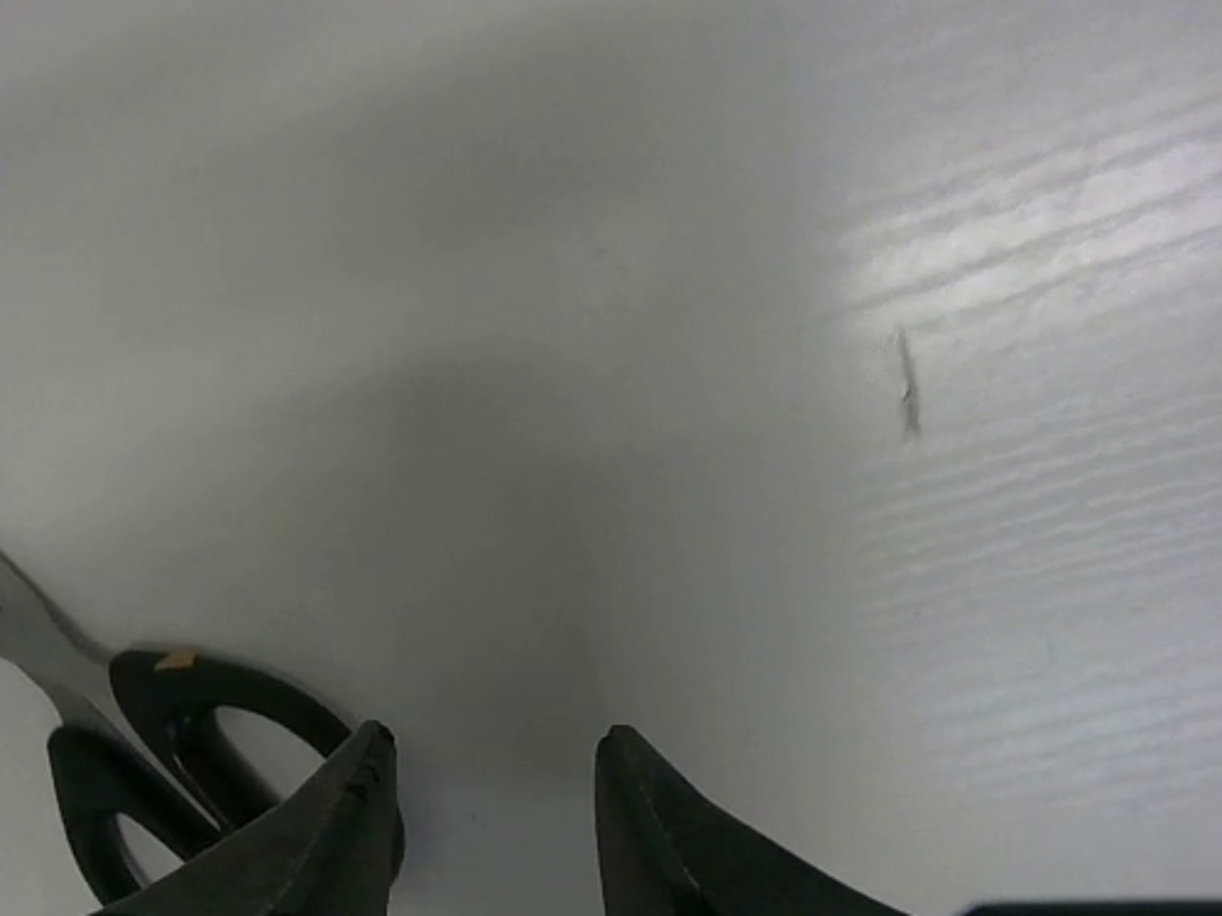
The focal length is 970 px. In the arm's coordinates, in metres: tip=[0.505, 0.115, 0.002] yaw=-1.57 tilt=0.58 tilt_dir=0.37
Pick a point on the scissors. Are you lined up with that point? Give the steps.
Scissors: pixel (138, 748)
Where the gripper would land: (511, 712)
Gap right in the image ≈ -0.067 m
Gap up in the image ≈ -0.011 m
Image right, in the arm's axes = (cos(yaw), sin(yaw)) = (cos(-1.57), sin(-1.57)) = (0.001, -1.000)
Image up, in the arm's axes = (-sin(yaw), cos(yaw)) = (1.000, 0.001)
Move = gap right × image right + gap up × image up = -0.067 × (0.001, -1.000) + (-0.011) × (1.000, 0.001) = (-0.011, 0.067) m
Target = tip + move = (0.505, 0.115) + (-0.011, 0.067) = (0.494, 0.182) m
Length of the move = √((-0.011)² + 0.067²) = 0.068 m
Lined up (within 0.02 m)? 0.068 ≥ 0.02, so no
